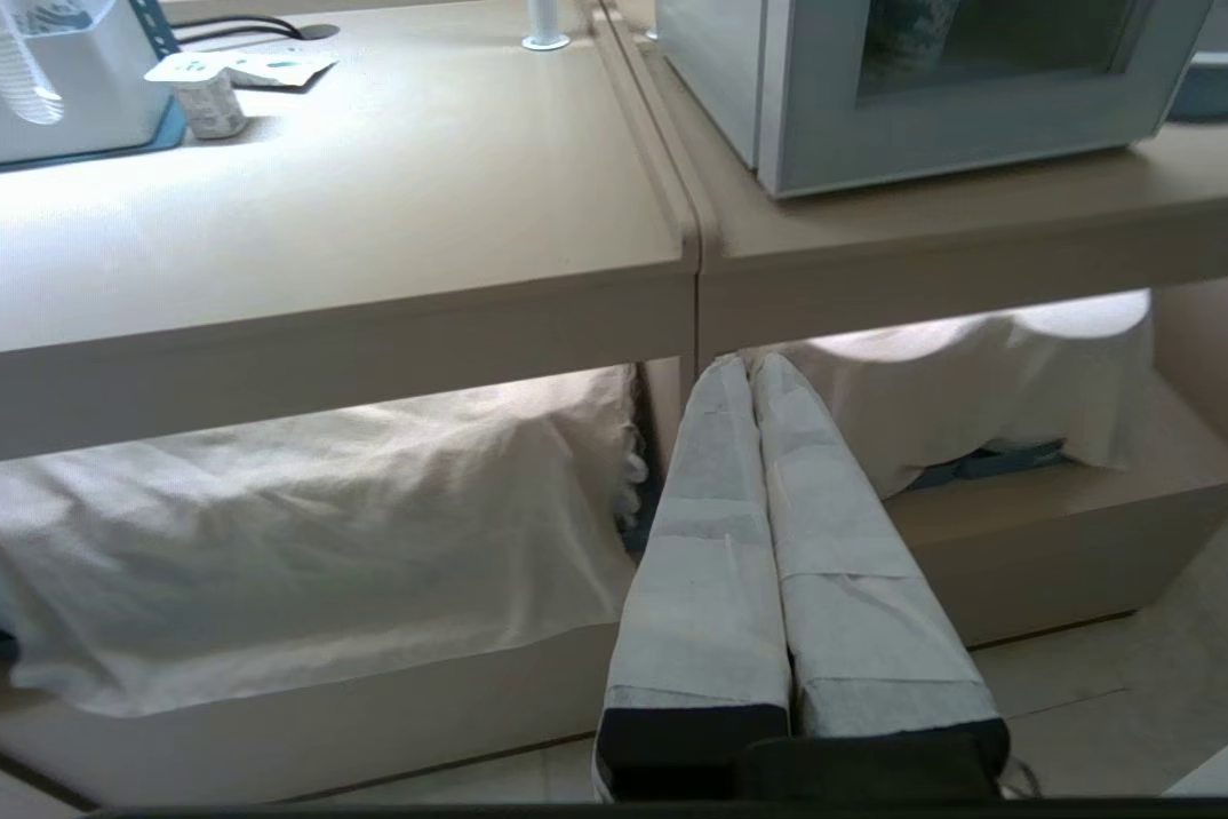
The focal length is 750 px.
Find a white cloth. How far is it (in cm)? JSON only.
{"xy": [271, 556], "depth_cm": 85.7}
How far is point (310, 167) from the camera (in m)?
0.689
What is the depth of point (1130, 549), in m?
1.179
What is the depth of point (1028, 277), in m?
0.680
